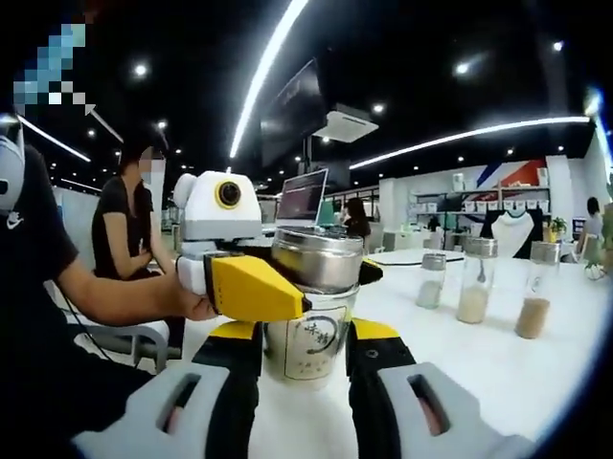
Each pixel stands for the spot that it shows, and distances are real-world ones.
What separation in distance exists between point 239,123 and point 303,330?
3550mm

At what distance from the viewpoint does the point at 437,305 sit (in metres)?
0.266

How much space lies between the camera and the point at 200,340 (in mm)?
184

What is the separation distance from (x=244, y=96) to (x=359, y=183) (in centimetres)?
432.9

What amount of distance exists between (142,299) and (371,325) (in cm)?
25.5

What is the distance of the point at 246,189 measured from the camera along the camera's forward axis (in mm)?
182

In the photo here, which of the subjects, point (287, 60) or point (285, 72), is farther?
point (285, 72)

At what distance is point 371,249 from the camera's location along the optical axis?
2.509 meters

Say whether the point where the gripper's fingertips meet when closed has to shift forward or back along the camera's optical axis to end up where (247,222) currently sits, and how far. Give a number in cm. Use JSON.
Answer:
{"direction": "forward", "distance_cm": 5.3}

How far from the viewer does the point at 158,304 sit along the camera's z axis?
18.3cm

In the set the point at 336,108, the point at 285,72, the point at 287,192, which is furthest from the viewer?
the point at 336,108

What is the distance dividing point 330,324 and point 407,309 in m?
0.270

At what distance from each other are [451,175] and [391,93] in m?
3.276

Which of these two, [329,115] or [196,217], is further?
[329,115]

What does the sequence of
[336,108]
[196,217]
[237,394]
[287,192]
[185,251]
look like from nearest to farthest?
[237,394]
[185,251]
[196,217]
[287,192]
[336,108]

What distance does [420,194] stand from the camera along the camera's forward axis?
4.953m

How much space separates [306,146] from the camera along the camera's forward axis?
3.162 feet

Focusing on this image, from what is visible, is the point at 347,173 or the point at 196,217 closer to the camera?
the point at 196,217

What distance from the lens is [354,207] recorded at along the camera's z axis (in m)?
2.308

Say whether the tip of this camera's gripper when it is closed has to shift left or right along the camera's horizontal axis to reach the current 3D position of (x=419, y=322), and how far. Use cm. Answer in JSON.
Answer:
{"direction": "right", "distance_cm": 15.1}

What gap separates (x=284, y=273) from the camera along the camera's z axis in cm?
8.0

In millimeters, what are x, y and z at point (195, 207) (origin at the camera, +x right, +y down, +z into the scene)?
(-89, -17, 149)

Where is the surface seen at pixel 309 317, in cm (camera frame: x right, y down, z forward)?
(0.2, 3.7, 7.9)

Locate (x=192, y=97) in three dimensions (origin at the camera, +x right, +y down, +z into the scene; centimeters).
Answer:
(-184.0, -219.6, 245.1)

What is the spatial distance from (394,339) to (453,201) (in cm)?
394.6

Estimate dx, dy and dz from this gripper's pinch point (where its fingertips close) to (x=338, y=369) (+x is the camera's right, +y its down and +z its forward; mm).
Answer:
(21, 77, 28)

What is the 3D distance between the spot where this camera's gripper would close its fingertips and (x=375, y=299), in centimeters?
25.4
